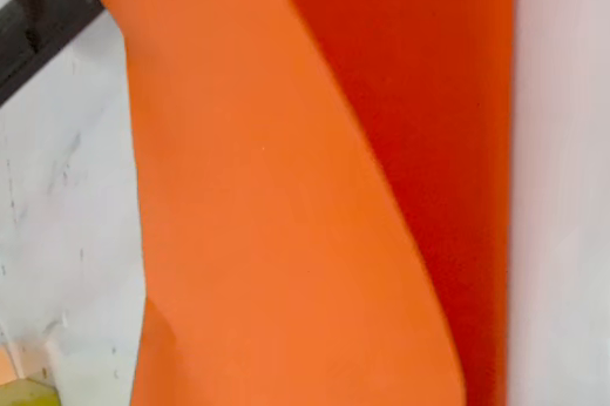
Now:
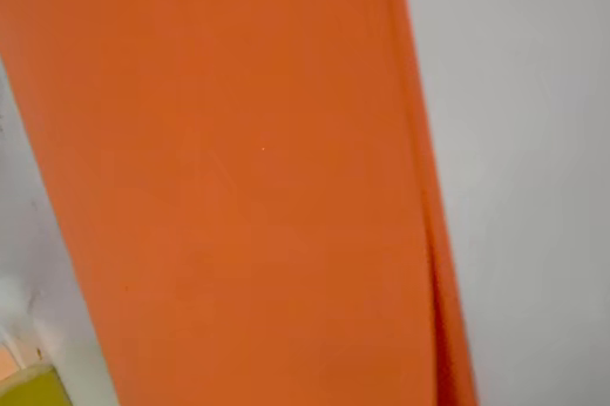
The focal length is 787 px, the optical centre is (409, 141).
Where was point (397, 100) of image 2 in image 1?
[479, 347]
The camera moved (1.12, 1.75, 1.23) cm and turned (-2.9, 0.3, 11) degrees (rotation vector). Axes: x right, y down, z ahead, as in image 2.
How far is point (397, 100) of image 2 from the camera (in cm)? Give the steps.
In image 1: (479, 347)
Lens distortion: small, but non-square pixels can throw off triangulation
Depth ≈ 6.9 cm
